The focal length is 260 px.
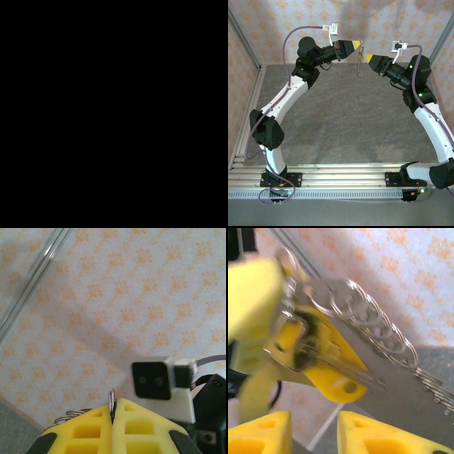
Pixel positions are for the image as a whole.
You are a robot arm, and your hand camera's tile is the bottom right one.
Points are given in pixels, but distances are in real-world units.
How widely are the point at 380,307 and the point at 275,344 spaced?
27.59 inches

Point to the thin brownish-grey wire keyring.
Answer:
(371, 318)

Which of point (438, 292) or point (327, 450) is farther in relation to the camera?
point (327, 450)

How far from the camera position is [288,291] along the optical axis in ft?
0.330

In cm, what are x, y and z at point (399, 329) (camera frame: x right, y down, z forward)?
(18.3, -3.8, 82.4)

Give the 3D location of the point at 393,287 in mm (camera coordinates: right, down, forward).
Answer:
(140, -143, 689)

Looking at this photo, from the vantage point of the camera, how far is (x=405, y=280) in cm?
64.4

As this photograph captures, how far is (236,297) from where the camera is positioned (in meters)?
0.102

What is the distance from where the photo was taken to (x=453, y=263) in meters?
0.524

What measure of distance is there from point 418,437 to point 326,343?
0.063m

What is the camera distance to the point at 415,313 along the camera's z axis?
0.721m

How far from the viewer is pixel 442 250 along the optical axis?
1.695 ft

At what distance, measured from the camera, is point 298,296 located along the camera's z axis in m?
0.104

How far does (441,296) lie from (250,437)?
2.022 ft

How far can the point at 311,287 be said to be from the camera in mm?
111

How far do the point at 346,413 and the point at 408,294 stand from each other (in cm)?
62.9

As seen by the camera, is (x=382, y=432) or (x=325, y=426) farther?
(x=325, y=426)

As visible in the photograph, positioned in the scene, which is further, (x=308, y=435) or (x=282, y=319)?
(x=308, y=435)
